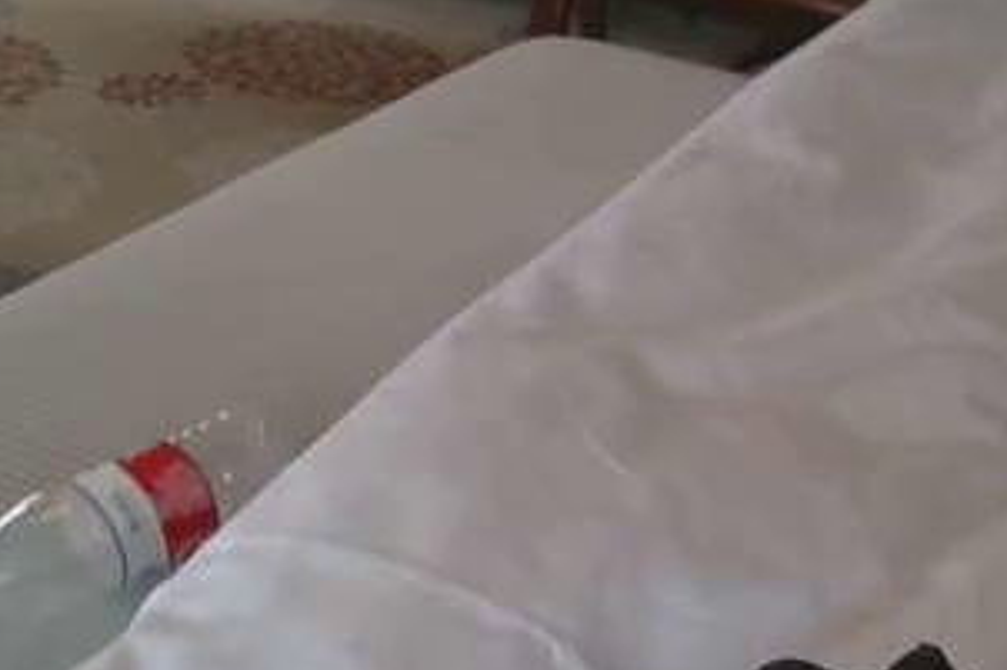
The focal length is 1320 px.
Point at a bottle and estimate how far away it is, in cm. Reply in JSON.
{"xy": [95, 538], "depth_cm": 66.9}
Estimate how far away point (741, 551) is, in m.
0.50
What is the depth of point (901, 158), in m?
0.96
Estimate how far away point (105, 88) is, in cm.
252.4
